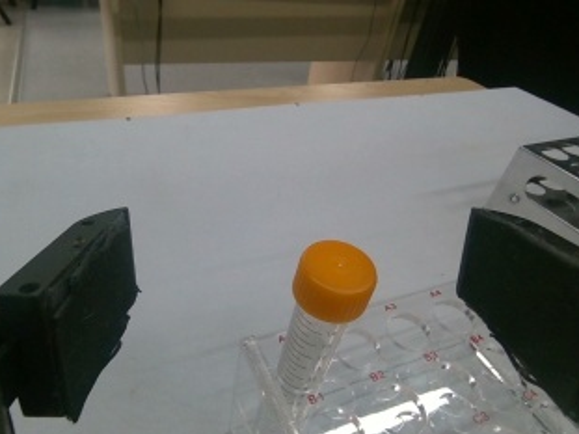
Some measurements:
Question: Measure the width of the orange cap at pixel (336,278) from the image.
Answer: Around 2.0 cm across.

